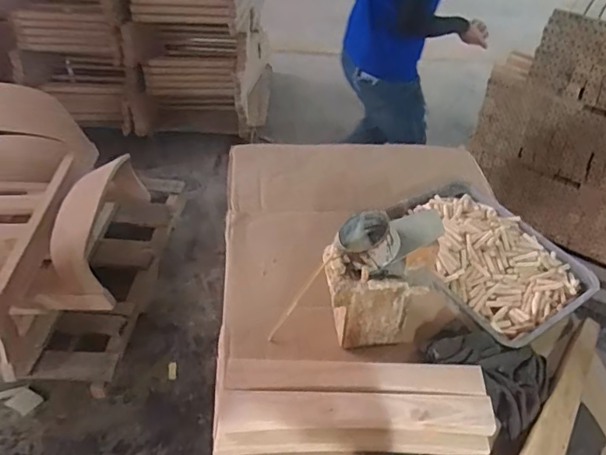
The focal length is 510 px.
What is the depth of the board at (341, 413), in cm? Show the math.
Edges: (223, 411), (494, 415)
Physical span: about 37.3 cm
Apparent span = sqrt((494 - 223)^2 + (415 - 411)^2) = 271 px
Distance from the camera = focal length * physical span / apparent span = 510 * 37.3 / 271 = 70.2 cm
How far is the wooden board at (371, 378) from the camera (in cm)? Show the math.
Edges: (224, 373), (483, 380)
Physical span: about 37.4 cm
Apparent span = sqrt((483 - 224)^2 + (380 - 373)^2) = 259 px
Distance from the camera = focal length * physical span / apparent span = 510 * 37.4 / 259 = 73.6 cm
